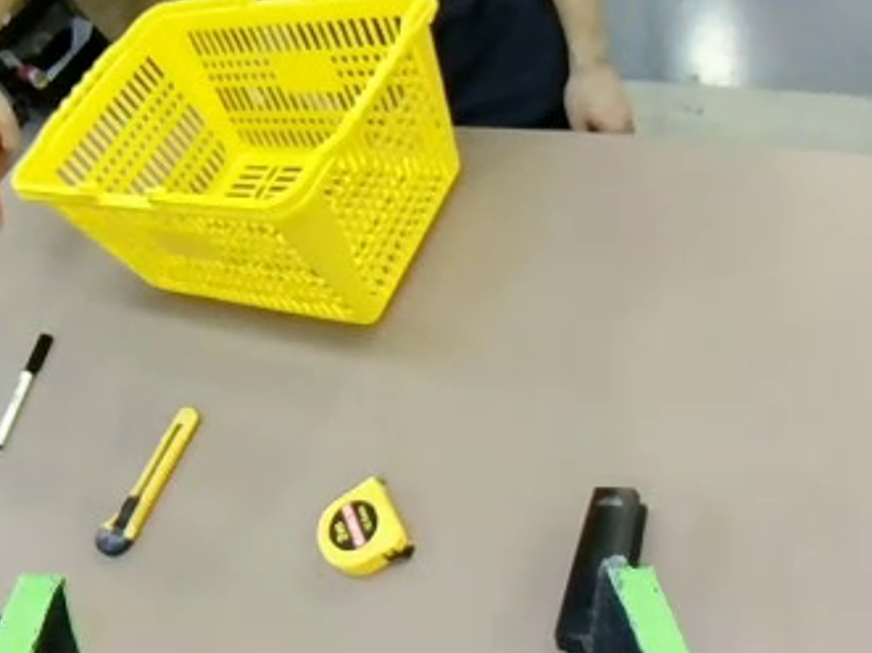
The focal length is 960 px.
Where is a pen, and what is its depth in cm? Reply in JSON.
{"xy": [40, 354], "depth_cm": 97.8}
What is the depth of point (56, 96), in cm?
329.7
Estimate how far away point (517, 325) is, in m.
0.730
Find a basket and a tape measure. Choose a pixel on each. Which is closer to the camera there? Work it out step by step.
Basket: pixel (256, 151), depth ≈ 100.1 cm
Tape measure: pixel (362, 533), depth ≈ 65.0 cm
Compare the depths: 65.0 < 100.1
Closer to the camera: tape measure
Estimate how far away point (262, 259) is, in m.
0.749
